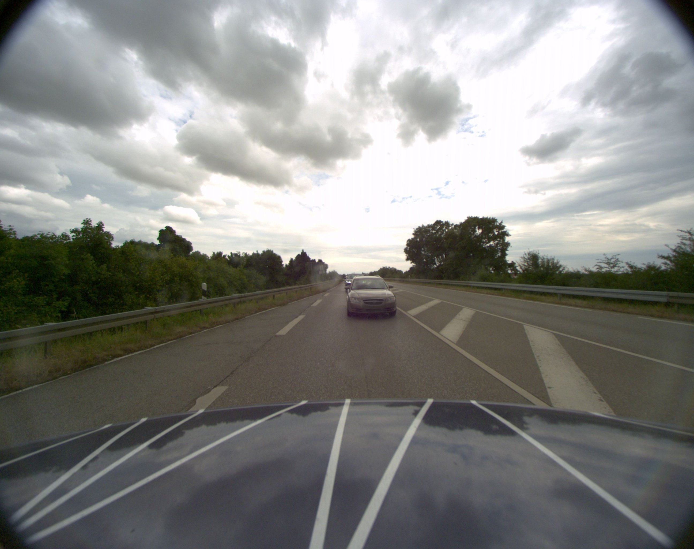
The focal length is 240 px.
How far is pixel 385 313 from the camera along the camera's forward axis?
331 inches

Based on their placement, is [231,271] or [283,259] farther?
[283,259]

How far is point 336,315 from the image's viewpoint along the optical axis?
985 cm

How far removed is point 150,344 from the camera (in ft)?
19.5

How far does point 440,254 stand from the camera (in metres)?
37.4

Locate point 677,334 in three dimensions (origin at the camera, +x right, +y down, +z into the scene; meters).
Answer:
(8.01, 1.38, 5.93)

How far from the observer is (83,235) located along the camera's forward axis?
1422 centimetres

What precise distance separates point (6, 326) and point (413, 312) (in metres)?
16.2

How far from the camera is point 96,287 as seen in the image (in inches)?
532

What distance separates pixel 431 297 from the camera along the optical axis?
15752mm

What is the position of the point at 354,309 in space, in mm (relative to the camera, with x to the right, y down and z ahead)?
(212, 1051, 8033)

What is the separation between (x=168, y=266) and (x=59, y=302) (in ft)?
20.8

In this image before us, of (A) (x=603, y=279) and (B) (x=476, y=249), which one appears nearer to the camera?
(A) (x=603, y=279)

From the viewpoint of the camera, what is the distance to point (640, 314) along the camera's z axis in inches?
309

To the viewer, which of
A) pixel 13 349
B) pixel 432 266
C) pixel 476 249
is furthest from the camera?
pixel 432 266

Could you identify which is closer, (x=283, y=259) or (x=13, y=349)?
(x=13, y=349)

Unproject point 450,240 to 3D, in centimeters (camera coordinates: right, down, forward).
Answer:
(1302, -463, 3098)

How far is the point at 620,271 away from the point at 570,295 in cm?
454

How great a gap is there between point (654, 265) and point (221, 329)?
53.2 ft

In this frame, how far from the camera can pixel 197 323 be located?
781 cm

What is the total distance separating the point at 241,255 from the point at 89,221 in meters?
50.2

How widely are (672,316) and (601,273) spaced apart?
171 inches

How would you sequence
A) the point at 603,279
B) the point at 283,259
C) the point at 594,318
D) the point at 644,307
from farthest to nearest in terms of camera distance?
the point at 283,259 → the point at 603,279 → the point at 644,307 → the point at 594,318
